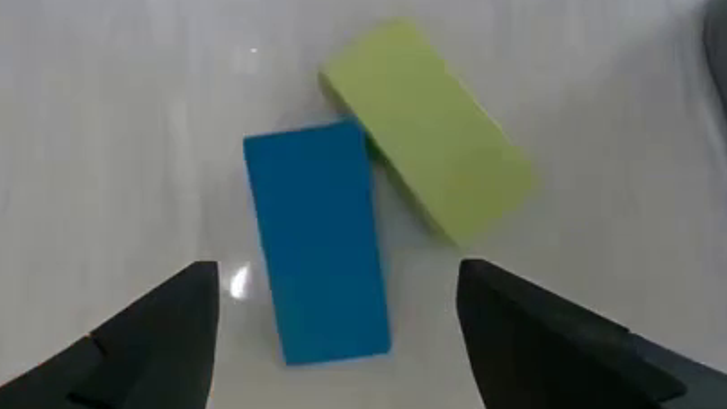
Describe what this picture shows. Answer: A dark two-fingered gripper is above a blue block and a yellow-green block lying on a pale, shiny surface.
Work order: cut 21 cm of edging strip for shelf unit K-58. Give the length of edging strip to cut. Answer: 21 cm
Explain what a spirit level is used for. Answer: A spirit level is used to check whether a surface is horizontal or vertical.
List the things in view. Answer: Blue block, yellow-green block, gripper fingers, pale surface
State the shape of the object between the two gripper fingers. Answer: It is a rectangular block.
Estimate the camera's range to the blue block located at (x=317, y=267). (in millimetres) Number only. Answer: 148
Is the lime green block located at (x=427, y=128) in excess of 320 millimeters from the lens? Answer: no
